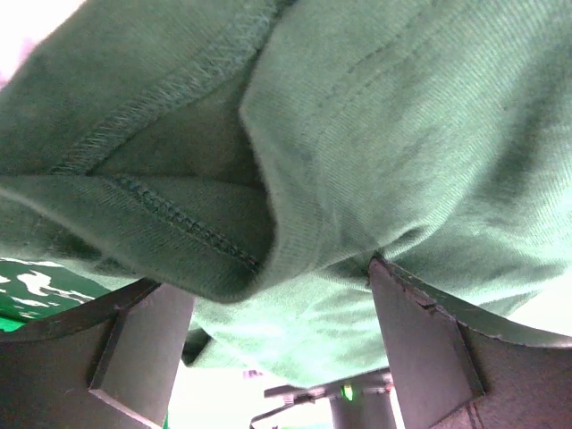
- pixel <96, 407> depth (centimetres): 7.3
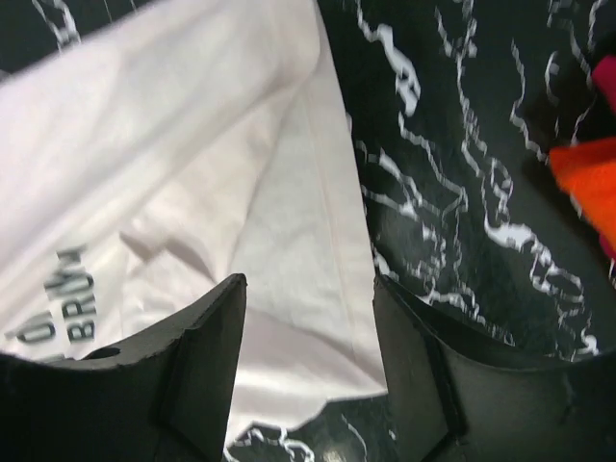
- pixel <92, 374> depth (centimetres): 4.7
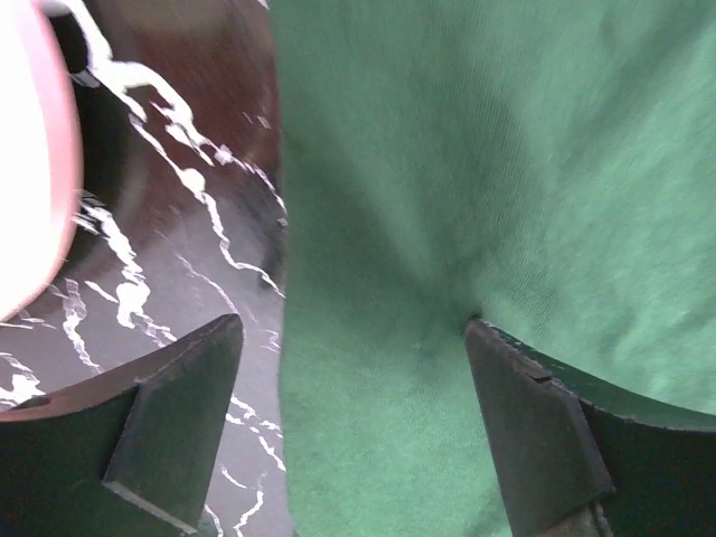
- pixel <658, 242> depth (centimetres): 14.1
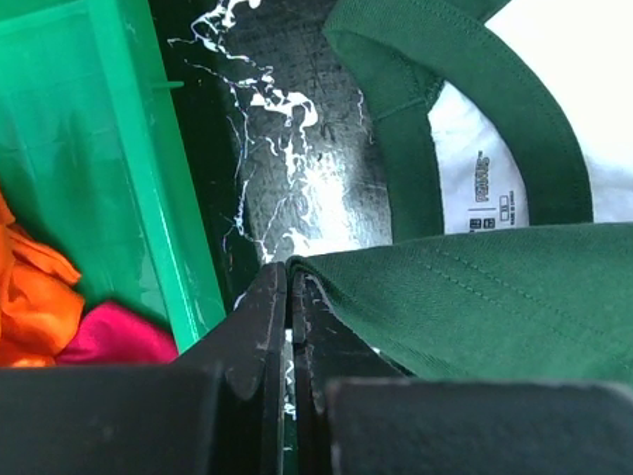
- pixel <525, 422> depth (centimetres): 3.3
